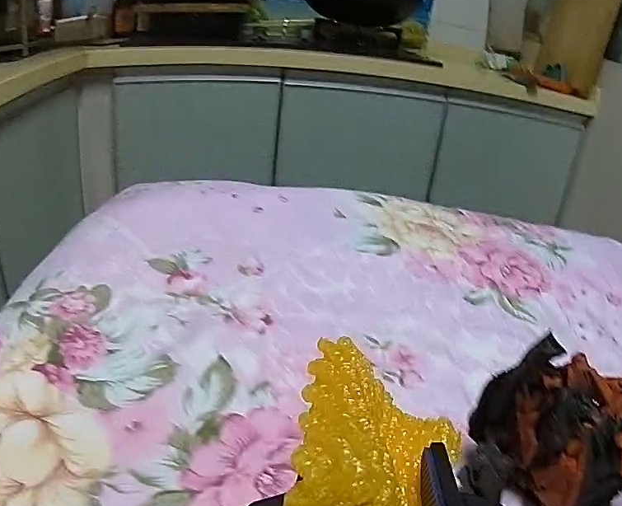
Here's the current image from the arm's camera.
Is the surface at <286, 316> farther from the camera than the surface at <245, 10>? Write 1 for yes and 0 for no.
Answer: 0
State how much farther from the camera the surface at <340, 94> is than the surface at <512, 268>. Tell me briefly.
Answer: Estimated 0.666 m.
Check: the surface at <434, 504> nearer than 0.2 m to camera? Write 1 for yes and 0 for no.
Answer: 1
